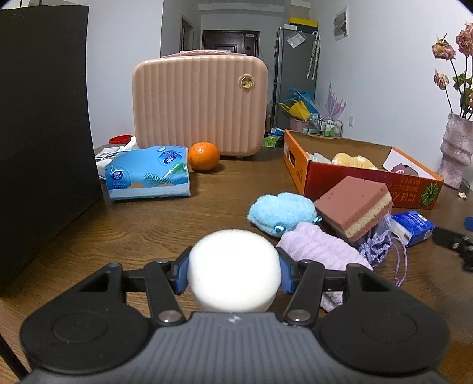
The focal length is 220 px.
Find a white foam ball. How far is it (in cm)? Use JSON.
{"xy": [233, 272], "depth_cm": 11.1}
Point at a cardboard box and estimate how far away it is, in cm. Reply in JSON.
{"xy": [414, 192], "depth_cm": 31.7}
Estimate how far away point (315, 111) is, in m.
2.22
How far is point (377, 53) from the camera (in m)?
1.10
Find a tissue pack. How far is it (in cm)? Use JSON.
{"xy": [155, 171], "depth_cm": 31.3}
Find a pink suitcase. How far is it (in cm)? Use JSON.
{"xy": [191, 97], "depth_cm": 42.6}
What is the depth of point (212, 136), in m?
0.47
